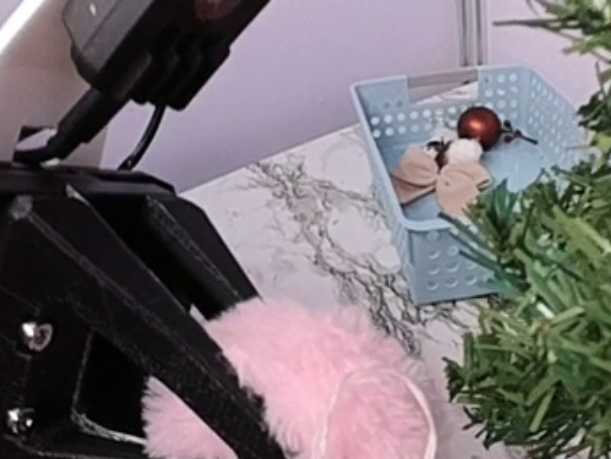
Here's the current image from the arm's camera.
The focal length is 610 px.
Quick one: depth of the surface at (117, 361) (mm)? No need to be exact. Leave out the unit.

141

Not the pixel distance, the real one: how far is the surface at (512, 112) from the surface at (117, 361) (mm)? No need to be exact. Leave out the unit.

617

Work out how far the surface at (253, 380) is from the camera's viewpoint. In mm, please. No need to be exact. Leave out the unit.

109

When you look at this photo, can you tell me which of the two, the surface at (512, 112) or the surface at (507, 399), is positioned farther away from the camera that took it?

surface at (512, 112)

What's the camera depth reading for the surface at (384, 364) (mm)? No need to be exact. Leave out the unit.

108

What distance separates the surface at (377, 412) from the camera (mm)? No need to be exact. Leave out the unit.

102

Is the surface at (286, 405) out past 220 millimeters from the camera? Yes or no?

No.

